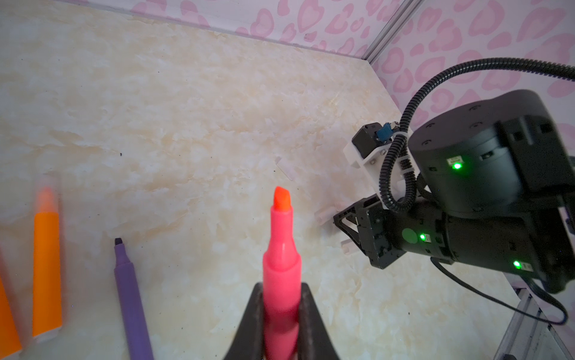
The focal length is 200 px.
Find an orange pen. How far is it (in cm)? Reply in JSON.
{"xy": [46, 306], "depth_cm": 16.1}
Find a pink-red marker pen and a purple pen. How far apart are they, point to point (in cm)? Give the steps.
Pink-red marker pen: pixel (282, 259), depth ≈ 6.9 cm
Purple pen: pixel (128, 293), depth ≈ 18.4 cm
Gap in the image plane ≈ 15.6 cm
Depth gap = 18.4 − 6.9 = 11.5 cm
Straight-line distance = √(gap in the image plane² + depth gap²) = √(15.6² + 11.5²) = 19.4 cm
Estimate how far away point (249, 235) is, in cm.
26.3
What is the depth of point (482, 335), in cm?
35.9
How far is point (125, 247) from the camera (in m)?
0.206
